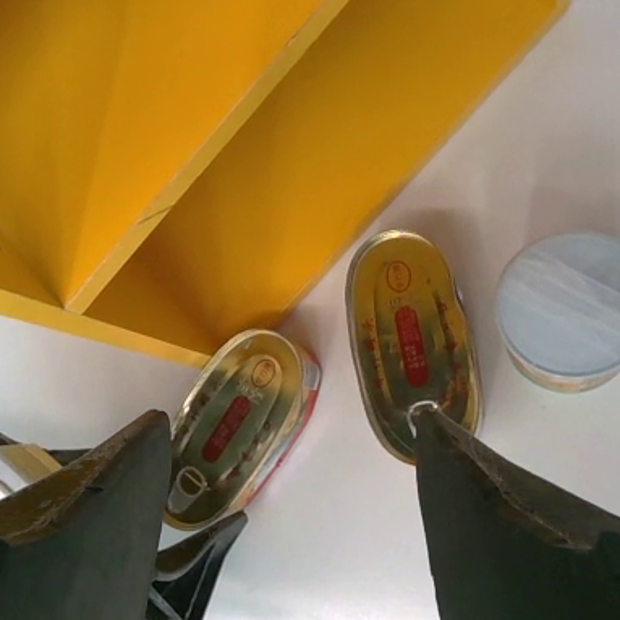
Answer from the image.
To move the gripped tin at (413, 352) farther from the frame's centre, would a left or right pan of the camera help? Left
Suppose the image is cut down the middle and the two halves trade places. Would the gripped tin at (413, 352) then sit in the left-hand half? Yes
